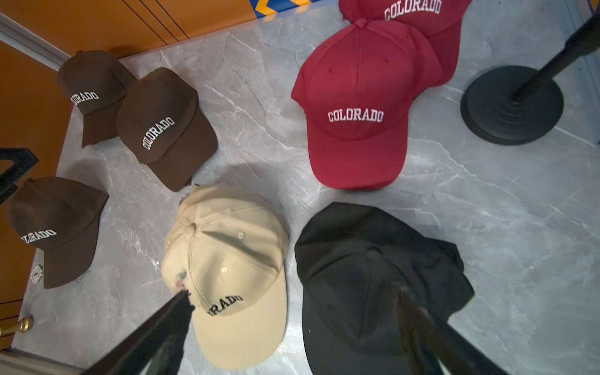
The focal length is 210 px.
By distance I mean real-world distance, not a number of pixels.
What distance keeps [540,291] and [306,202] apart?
32.2 cm

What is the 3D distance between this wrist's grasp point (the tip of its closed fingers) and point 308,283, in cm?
17.0

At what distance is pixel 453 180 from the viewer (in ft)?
1.040

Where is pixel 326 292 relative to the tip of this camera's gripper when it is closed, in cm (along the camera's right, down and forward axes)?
(3.7, 6.5, 14.2)

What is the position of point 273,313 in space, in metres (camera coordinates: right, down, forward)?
(-0.033, 0.201, 0.348)

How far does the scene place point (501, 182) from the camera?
11.80 inches

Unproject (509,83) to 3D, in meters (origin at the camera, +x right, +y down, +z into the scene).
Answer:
(0.316, -0.136, 0.306)

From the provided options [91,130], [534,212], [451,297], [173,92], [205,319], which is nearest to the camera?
[451,297]

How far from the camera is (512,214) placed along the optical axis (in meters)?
0.289

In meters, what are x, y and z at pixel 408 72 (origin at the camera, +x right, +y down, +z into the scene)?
(0.157, -0.140, 0.285)

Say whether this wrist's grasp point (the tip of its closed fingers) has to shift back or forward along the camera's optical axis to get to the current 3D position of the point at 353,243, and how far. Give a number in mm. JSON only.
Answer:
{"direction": "forward", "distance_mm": 141}

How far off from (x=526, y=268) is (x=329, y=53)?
37.5 centimetres

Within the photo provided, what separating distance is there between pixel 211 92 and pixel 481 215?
1.799ft

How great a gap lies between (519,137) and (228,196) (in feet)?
1.383

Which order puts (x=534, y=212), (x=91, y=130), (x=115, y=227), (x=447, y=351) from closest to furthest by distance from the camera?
(x=447, y=351) < (x=534, y=212) < (x=115, y=227) < (x=91, y=130)

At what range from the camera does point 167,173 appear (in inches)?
16.98

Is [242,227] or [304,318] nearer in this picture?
[242,227]

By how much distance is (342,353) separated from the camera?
0.291 metres

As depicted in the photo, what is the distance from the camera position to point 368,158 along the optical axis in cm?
33.0

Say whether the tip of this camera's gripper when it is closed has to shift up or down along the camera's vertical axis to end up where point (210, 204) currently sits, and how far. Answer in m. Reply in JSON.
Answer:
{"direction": "up", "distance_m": 0.023}

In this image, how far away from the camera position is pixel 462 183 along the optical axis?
1.026 ft

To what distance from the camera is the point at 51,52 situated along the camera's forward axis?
605 mm

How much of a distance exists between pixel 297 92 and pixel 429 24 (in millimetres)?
224

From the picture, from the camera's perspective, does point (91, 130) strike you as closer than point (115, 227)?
No

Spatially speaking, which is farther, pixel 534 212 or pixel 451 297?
pixel 534 212

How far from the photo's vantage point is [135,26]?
1.779 feet

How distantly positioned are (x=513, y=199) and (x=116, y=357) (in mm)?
427
